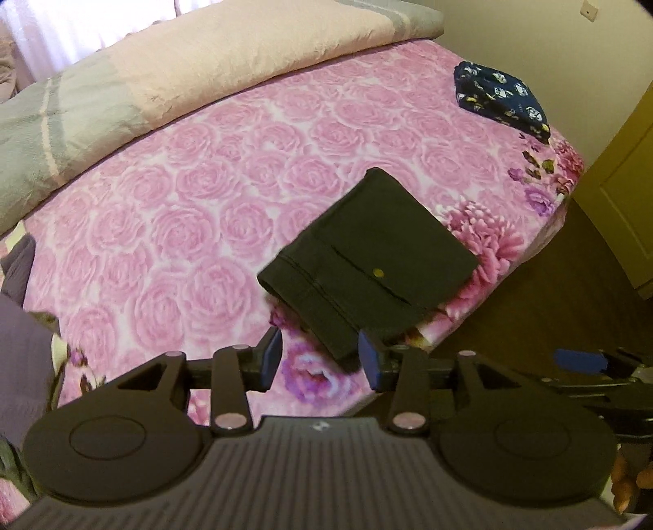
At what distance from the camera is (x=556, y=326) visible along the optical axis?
1045 mm

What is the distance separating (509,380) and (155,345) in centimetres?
47.6

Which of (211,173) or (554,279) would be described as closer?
(211,173)

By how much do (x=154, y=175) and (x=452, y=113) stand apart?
0.774 metres

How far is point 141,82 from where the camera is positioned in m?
0.599

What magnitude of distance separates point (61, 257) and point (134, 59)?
2.133ft

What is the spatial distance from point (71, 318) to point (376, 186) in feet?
2.013

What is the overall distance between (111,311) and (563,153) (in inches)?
48.12

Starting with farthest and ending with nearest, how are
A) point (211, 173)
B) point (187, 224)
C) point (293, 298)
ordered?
point (211, 173)
point (187, 224)
point (293, 298)

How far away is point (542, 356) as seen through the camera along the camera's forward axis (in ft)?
3.247

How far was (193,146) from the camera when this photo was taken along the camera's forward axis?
61.7 cm

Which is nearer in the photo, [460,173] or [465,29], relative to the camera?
[460,173]

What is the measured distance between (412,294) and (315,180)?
0.971 ft

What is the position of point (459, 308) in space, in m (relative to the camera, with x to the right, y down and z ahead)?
(0.226, 0.075, 0.466)

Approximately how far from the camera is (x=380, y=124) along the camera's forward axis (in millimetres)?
669

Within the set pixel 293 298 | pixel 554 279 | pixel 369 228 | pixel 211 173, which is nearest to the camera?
pixel 293 298

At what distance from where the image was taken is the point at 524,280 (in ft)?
3.717

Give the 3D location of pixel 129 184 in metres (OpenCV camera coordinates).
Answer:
(-0.426, -0.174, 0.562)

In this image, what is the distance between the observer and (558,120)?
1265mm

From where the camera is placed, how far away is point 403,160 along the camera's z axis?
0.612 metres

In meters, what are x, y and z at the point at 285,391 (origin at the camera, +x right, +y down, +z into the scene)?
(-0.052, 0.179, 0.401)

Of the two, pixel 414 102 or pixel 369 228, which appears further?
pixel 414 102

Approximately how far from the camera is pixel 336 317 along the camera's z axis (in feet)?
1.241
